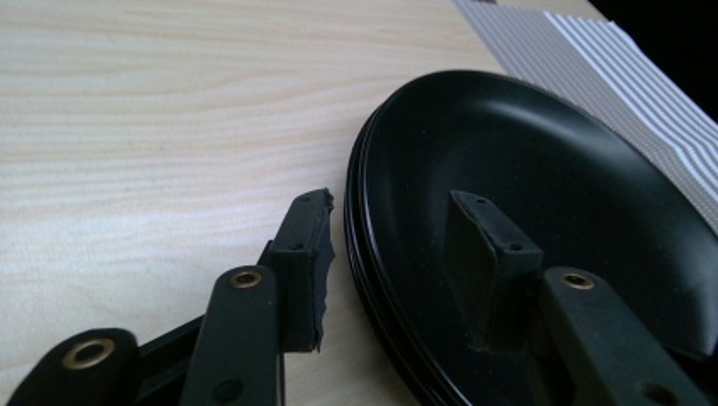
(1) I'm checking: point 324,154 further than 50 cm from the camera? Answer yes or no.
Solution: No.
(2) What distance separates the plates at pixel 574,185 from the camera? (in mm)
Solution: I'd say 235 mm.
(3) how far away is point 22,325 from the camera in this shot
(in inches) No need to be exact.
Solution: Around 5 in.
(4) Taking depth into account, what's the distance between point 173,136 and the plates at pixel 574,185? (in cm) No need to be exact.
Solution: Around 24 cm.
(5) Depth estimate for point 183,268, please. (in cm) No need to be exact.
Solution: About 15 cm from the camera.
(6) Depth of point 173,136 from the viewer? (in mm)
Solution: Estimated at 187 mm.
